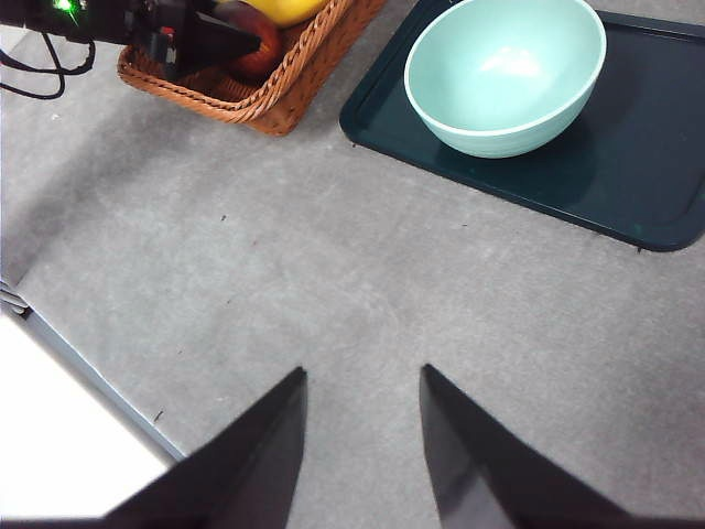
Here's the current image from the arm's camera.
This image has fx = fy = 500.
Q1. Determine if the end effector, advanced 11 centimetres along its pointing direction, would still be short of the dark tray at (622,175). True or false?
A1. true

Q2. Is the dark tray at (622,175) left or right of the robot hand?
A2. right

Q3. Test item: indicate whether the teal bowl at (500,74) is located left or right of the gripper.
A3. right

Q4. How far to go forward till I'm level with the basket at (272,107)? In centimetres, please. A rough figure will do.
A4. 30 centimetres

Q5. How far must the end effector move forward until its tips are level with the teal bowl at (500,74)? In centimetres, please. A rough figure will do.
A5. 28 centimetres

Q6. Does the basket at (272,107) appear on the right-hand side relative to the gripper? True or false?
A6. false

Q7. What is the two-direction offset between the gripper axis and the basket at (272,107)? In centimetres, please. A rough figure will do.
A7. left 7 centimetres, then up 5 centimetres

